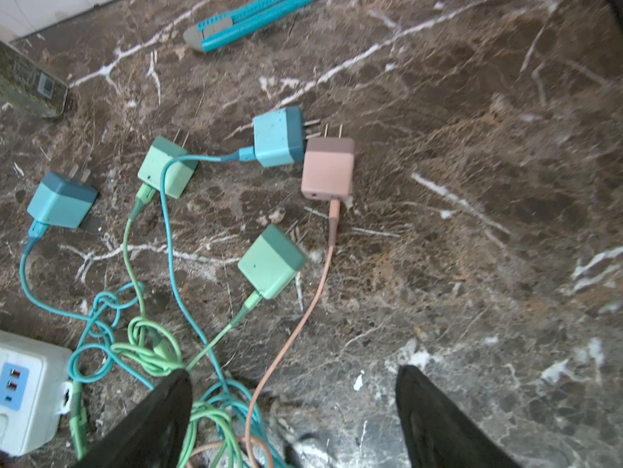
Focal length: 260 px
**Question:** Determine whether the pink plug at pixel <328, 170> is positioned at a distance of less than 5 inches from the camera. True or false?
**Answer:** false

**Question:** Of the spot at pixel <97, 27> and the spot at pixel <322, 436>, which is a longer way from the camera?
**Answer:** spot at pixel <97, 27>

**Question:** Say whether the spot at pixel <39, 45> is located less than 6 inches from the camera that shot this. True or false?
**Answer:** false

**Question:** Report the depth value at the blue plug at pixel <277, 136>. Measure in inches. A rough figure will do. Number only.
**Answer:** 9

**Question:** Going by depth from the camera, is the spot at pixel <74, 222> the nearer one relative to the green plug at pixel <271, 261>? True or false?
**Answer:** false

**Question:** how far away is the spot at pixel <220, 388> from the camera in this shot
Measure in inches. A rough figure will do. Number only.
**Answer:** 9

**Question:** What's the distance to the spot at pixel <451, 261> from the camera position (inches)? A rough figure will do. Number only.
**Answer:** 9

